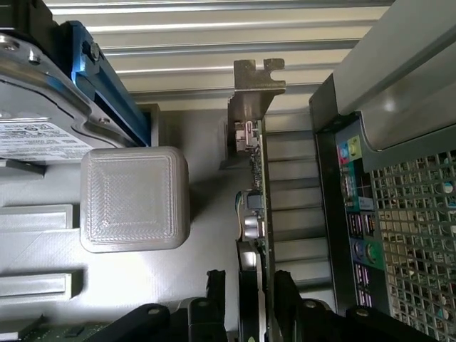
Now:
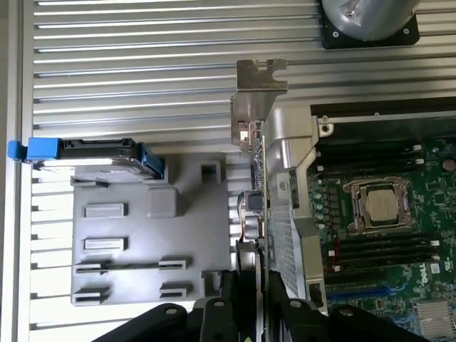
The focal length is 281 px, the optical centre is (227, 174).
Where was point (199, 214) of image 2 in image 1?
[220, 224]
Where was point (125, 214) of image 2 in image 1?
[76, 225]
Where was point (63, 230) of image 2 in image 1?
out of view
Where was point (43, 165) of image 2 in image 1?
out of view
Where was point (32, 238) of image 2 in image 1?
out of view
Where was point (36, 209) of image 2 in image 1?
out of view
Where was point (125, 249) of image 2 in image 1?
[76, 293]
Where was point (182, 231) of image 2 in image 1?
[189, 257]
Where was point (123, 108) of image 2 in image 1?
hidden
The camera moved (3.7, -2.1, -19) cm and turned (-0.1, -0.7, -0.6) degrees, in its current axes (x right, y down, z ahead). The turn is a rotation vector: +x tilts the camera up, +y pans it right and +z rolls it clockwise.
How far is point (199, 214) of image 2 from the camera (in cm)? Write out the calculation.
In image 1: (220, 224)
Lens distortion: small
With the camera's turn undone = (220, 224) rotated by (0.1, 0.7, 0.6) degrees = (223, 223)
Disparity in x = 223 − 199 = 24 px
Pixels from centre = 223 − 227 = -4 px
Depth = (focal length × move right − pixels from centre × move ahead) ÷ disparity = (281 × 3.7 − (-4) × (-19)) ÷ 24 = (1039.7 − 76) ÷ 24 = 963.7 ÷ 24 = 40.2 cm
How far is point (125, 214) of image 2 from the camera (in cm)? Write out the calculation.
In image 1: (76, 225)
Lens distortion: small
With the camera's turn undone = (76, 225) rotated by (0.1, 0.7, 0.6) degrees = (80, 223)
Disparity in x = 80 − 125 = -45 px
Pixels from centre = 80 − 227 = -147 px
Depth = (focal length × move right − pixels from centre × move ahead) ÷ disparity = (281 × 3.7 − (-147) × (-19)) ÷ (-45) = (1039.7 − 2793) ÷ (-45) = -1753.3 ÷ (-45) = 39.0 cm
